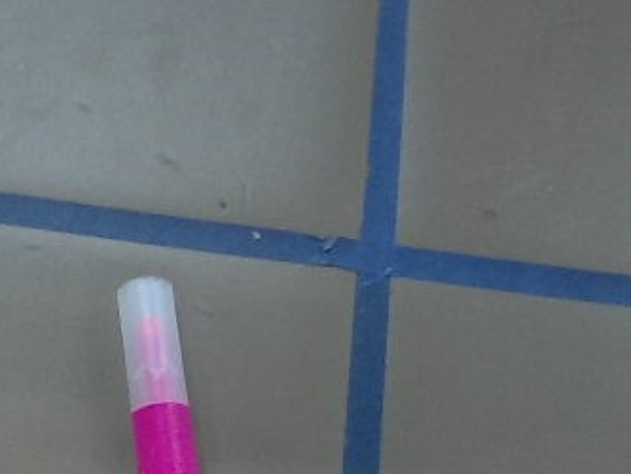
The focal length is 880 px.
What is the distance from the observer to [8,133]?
0.856 ft

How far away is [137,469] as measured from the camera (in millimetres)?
224

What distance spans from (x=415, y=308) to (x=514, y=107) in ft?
0.249

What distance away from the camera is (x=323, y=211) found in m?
0.265

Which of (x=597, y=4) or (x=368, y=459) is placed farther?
(x=597, y=4)

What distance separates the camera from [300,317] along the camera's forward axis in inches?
9.83

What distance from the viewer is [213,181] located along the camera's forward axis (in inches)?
10.38

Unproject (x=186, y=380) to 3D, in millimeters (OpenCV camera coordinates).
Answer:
(-35, 39, 237)

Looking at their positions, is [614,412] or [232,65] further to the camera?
[232,65]

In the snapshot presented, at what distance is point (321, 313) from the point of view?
25.1cm

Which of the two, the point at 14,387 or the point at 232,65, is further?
the point at 232,65

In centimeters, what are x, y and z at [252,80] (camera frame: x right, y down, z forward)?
(-2.0, -4.9, 28.0)

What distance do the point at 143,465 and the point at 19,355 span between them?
47mm

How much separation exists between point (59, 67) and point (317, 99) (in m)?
0.081

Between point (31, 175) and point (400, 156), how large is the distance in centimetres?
11.1

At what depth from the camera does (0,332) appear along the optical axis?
0.235m

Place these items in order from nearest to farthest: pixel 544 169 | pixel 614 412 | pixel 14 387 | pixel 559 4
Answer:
pixel 14 387
pixel 614 412
pixel 544 169
pixel 559 4

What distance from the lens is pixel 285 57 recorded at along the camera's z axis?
0.285 metres

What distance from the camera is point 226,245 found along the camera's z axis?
10.07 inches

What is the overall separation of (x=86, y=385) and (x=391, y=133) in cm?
12.0

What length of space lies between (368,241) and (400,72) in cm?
6.0

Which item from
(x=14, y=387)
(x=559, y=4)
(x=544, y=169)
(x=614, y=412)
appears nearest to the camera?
(x=14, y=387)

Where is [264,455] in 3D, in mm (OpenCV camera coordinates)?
(-13, 58, 232)
